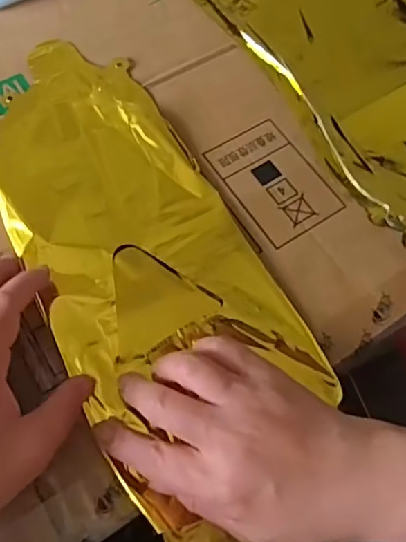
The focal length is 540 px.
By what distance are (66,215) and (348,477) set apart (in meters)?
0.223

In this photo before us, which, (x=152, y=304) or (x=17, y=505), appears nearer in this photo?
(x=17, y=505)

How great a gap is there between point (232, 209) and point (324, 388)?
0.429ft

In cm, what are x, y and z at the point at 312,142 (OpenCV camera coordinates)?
(8.5, -10.0, 42.2)

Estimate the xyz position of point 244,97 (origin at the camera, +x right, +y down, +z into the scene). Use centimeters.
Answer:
(3.4, -14.0, 42.9)

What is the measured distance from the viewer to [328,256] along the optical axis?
387 millimetres

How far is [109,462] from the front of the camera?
32.3 cm

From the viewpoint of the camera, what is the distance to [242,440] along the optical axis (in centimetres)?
28.7

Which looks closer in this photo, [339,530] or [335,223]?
[339,530]

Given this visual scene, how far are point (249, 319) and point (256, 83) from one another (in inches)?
7.81

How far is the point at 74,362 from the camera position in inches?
13.41

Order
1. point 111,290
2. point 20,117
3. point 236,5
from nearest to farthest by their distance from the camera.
point 111,290
point 20,117
point 236,5

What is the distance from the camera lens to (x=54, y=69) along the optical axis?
1.369 feet

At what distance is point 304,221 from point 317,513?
186mm

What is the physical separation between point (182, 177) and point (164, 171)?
0.014 metres

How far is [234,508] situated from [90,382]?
0.107 meters

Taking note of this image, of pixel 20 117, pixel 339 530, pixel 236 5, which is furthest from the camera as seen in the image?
pixel 236 5

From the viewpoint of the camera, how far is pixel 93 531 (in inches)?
12.49

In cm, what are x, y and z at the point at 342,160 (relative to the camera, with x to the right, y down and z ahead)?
(10.5, -8.5, 41.8)

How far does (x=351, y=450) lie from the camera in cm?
29.4

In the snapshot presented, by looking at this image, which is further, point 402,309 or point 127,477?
point 402,309

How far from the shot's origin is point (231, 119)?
0.421 meters

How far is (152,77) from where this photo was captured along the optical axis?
1.389 feet
